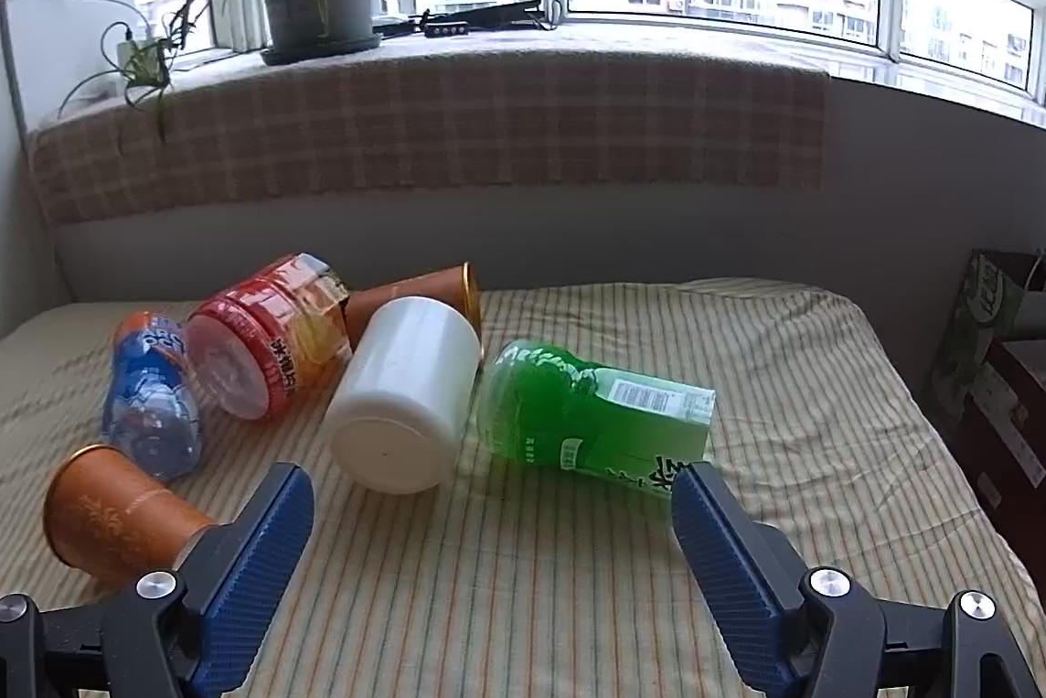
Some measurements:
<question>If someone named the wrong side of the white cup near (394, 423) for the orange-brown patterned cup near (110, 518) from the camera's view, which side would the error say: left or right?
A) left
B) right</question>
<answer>B</answer>
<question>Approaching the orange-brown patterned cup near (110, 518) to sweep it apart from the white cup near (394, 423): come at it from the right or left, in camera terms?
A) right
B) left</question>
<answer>A</answer>
